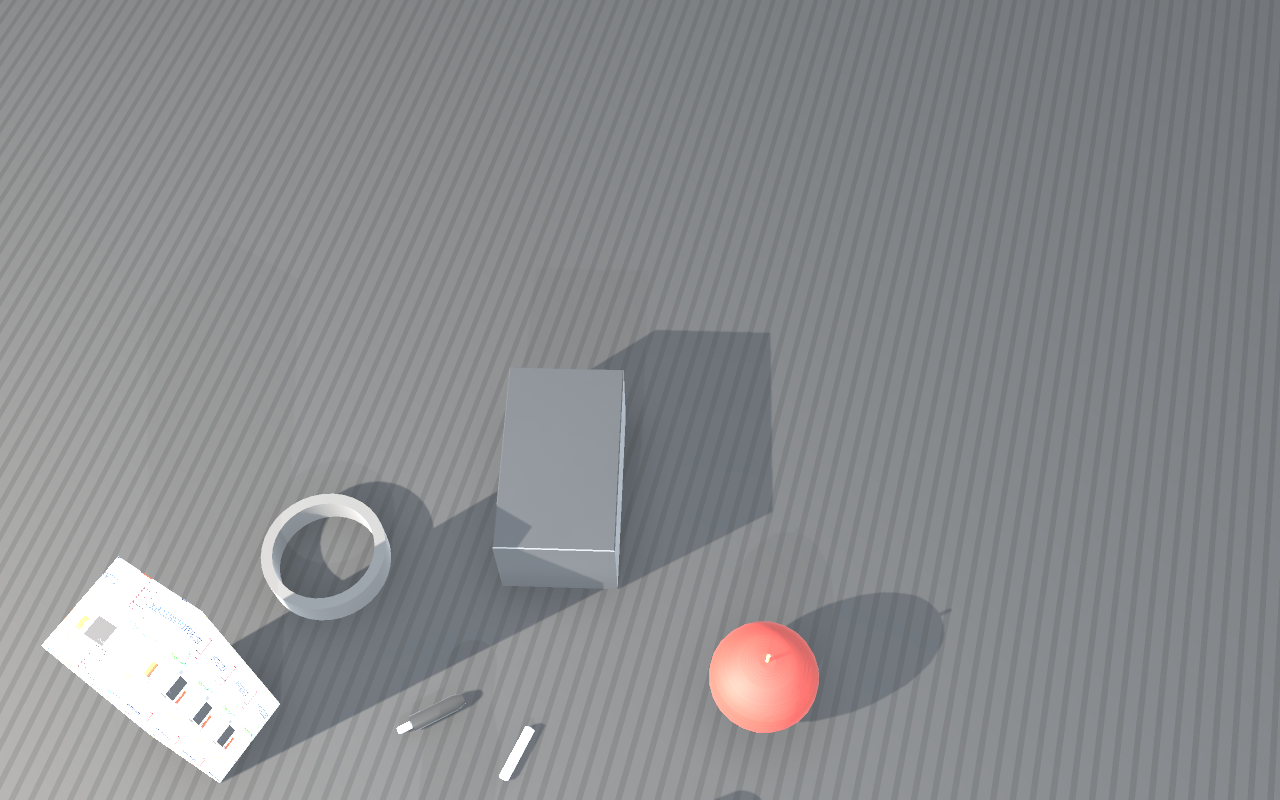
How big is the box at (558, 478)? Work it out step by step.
Actual size ≈ 16.3 cm
Opposite edges: (554, 586), (564, 369)
Apparent size = √((564 - 554)² + (586 - 369)²) = 217 px
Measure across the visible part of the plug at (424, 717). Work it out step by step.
Actual size ≈ 5.1 cm
Opposite edges: (398, 730), (463, 698)
Apparent size = √((463 - 398)² + (730 - 698)²) = 72 px
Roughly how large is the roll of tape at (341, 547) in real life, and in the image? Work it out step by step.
Actual size ≈ 9.1 cm
Opposite edges: (271, 587), (381, 526)
Apparent size = √((381 - 271)² + (587 - 526)²) = 126 px
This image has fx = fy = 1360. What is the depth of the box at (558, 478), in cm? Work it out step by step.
Depth = focal length × actual size / apparent size = 1360 × 16.3 / 217 = 102.2 cm
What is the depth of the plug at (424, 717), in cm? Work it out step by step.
Depth = focal length × actual size / apparent size = 1360 × 5.1 / 72 = 96.3 cm
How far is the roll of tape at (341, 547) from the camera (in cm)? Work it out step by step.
Depth = focal length × actual size / apparent size = 1360 × 9.1 / 126 = 98.2 cm
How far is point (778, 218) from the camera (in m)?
1.182
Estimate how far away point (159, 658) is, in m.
0.794
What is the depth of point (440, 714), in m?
0.964
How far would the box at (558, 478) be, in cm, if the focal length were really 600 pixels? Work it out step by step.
Depth = focal length × actual size / apparent size = 600 × 16.3 / 217 = 45.1 cm
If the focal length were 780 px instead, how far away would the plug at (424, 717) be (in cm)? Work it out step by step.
Depth = focal length × actual size / apparent size = 780 × 5.1 / 72 = 55.2 cm
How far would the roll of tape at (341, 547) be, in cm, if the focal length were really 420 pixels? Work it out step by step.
Depth = focal length × actual size / apparent size = 420 × 9.1 / 126 = 30.3 cm
